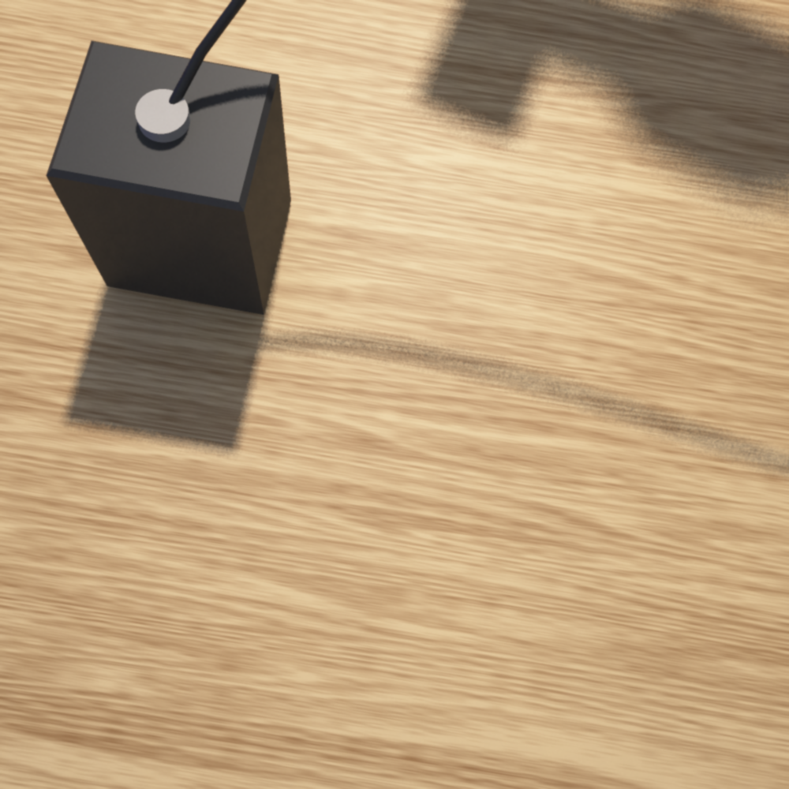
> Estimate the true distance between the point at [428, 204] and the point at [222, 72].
roughly 11.9 cm
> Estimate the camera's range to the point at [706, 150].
It's roughly 43.4 cm from the lens.
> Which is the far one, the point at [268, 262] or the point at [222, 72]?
the point at [268, 262]
